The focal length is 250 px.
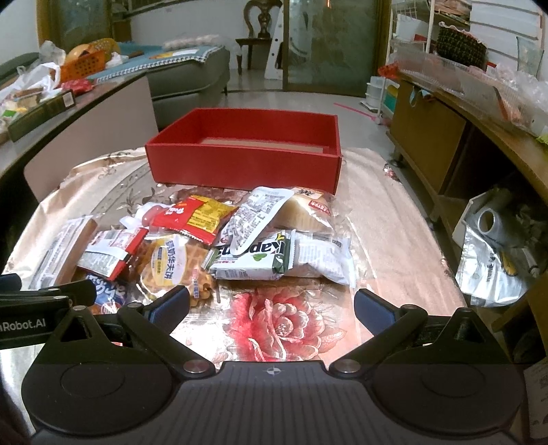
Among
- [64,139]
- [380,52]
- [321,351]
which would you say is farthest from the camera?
[380,52]

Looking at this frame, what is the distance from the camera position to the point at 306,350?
202 millimetres

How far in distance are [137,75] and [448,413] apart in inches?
34.79

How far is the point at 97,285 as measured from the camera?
21.1 centimetres

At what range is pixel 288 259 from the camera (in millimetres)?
219

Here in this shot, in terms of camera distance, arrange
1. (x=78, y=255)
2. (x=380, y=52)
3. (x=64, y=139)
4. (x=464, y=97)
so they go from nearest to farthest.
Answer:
(x=78, y=255) < (x=64, y=139) < (x=464, y=97) < (x=380, y=52)

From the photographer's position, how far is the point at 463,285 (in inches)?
15.45

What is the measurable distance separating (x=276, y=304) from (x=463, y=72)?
57.7 cm

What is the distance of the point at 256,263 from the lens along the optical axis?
21.5 cm

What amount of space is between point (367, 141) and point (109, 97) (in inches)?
41.58

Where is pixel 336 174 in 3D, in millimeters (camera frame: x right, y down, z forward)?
(78, -71, 308)

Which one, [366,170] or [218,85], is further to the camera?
[218,85]

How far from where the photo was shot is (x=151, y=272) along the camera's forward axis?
0.722ft

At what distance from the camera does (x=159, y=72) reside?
72.1 centimetres

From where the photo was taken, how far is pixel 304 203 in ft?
0.829

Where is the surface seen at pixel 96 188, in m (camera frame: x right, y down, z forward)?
(-0.314, -0.077, 0.369)

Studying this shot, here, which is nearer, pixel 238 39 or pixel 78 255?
pixel 78 255

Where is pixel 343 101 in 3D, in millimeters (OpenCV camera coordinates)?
(483, -903, 1558)

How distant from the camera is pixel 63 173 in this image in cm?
36.7

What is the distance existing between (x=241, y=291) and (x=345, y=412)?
8.12 inches

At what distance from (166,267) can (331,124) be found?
0.362 m

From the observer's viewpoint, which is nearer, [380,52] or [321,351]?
[321,351]

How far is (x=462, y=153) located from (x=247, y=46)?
8.690ft
